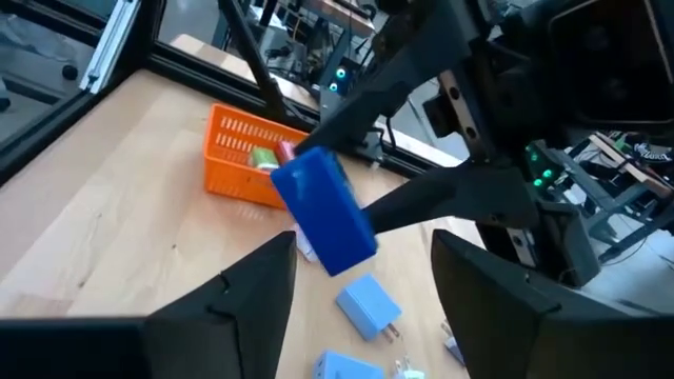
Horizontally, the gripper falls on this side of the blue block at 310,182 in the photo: right
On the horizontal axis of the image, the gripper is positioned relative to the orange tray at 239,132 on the right.
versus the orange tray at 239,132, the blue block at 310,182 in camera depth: closer
